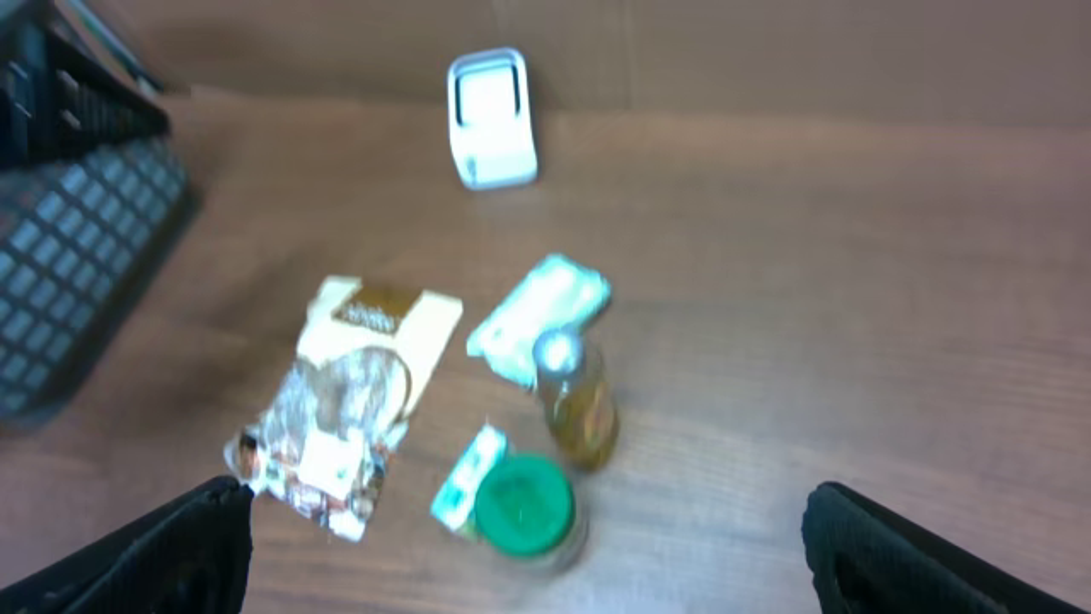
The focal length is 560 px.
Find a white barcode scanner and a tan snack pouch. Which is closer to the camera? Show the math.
White barcode scanner: pixel (488, 118), depth ≈ 59.5 cm
Tan snack pouch: pixel (348, 396), depth ≈ 49.8 cm
Compare the depths: 49.8 < 59.5
Answer: tan snack pouch
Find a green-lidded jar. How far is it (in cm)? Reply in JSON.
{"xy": [522, 509], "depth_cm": 36.1}
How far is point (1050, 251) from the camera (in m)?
0.466
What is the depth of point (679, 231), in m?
0.553
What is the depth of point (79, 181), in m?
0.556
